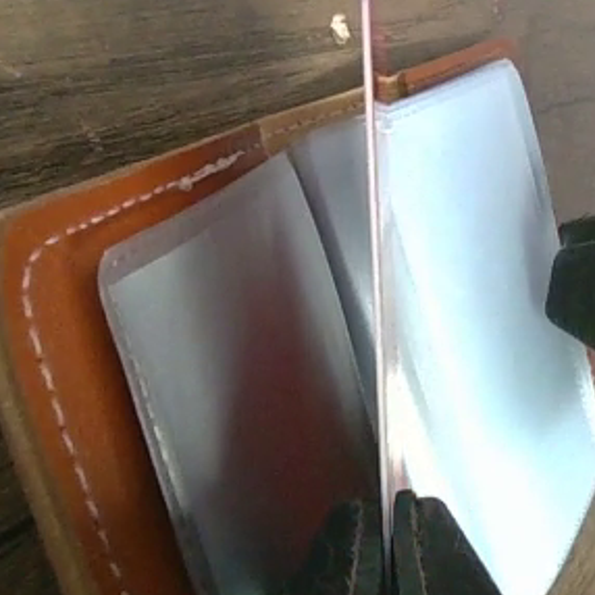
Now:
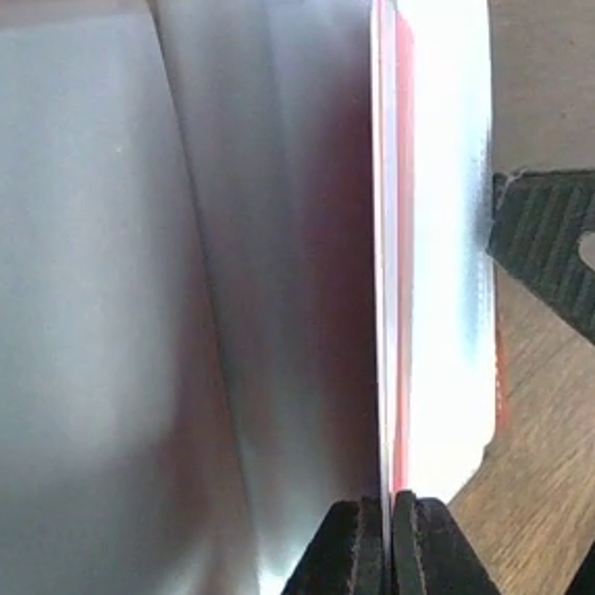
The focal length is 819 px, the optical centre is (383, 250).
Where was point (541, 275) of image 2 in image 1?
moved
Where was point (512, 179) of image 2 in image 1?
moved
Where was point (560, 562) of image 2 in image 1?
out of view
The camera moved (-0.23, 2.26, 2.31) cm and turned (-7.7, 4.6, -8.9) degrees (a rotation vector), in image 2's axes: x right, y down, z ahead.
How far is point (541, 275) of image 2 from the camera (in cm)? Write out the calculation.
Same point in image 1: it moved, so can't triangulate
Depth by eye ~ 14.6 cm
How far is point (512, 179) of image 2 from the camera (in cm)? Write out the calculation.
Same point in image 1: it moved, so can't triangulate
Depth by eye ~ 14.5 cm
